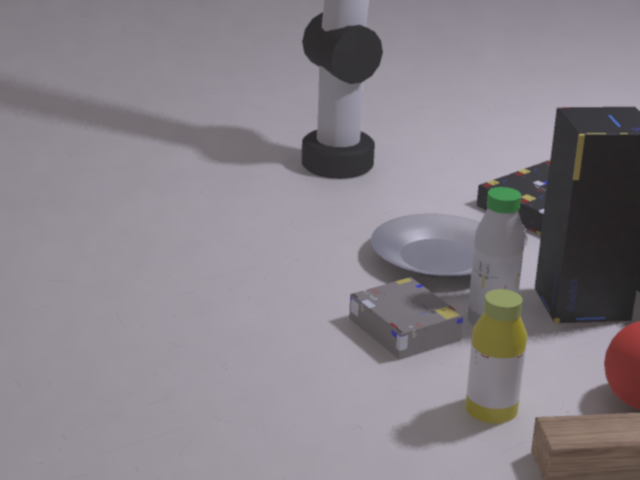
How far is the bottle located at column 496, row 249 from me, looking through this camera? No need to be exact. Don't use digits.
One hundred ten centimetres
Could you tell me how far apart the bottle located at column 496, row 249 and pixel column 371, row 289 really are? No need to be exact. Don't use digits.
Thirteen centimetres
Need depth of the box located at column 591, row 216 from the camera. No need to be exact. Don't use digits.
One hundred ten centimetres
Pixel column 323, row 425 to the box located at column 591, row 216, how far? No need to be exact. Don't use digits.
Thirty-two centimetres
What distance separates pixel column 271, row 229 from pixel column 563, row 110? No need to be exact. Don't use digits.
Thirty-six centimetres
